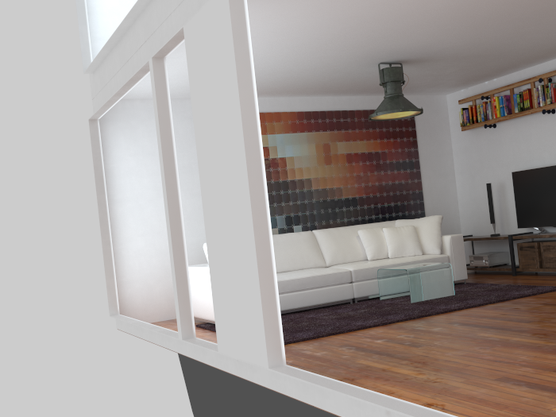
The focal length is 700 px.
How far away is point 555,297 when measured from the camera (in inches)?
248

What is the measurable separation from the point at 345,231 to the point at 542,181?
7.86 ft

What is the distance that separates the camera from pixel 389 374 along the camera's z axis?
4044 millimetres

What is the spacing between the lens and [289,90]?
8.37 m

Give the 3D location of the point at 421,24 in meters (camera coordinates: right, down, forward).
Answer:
(1.23, -1.57, 5.98)

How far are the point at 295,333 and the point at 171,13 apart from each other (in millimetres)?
2680

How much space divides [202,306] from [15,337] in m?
2.57

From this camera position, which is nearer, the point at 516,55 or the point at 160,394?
the point at 516,55

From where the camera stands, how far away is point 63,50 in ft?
29.7

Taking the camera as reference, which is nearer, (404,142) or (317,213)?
(317,213)

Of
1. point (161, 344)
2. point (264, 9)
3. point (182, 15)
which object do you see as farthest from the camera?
point (161, 344)

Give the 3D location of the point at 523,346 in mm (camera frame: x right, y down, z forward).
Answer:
(1552, 873, 4357)

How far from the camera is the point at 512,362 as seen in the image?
3.97 metres

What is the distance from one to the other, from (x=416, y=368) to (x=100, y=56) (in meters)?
4.54

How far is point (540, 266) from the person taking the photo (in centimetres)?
811

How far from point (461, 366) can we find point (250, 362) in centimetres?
122

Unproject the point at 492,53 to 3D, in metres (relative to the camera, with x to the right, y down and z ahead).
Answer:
(2.29, -1.65, 7.43)

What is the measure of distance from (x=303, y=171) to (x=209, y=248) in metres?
4.48

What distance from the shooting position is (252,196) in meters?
3.82

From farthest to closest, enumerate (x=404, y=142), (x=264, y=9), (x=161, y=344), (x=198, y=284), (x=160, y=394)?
(x=404, y=142) → (x=160, y=394) → (x=198, y=284) → (x=161, y=344) → (x=264, y=9)

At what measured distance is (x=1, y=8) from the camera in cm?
847

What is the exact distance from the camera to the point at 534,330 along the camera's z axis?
4867 mm

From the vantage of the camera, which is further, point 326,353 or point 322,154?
point 322,154
